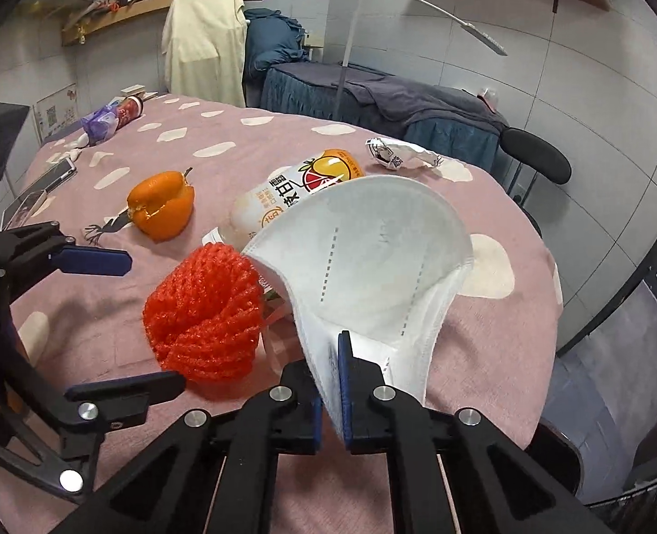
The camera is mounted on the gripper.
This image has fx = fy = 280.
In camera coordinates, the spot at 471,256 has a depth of 5.6 in.
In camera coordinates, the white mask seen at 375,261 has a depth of 5.7 in.
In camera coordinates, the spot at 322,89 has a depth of 37.5 in.
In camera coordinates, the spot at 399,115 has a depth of 27.4 in.
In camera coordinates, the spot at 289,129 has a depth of 16.2 in.
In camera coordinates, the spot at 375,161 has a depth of 12.4 in.
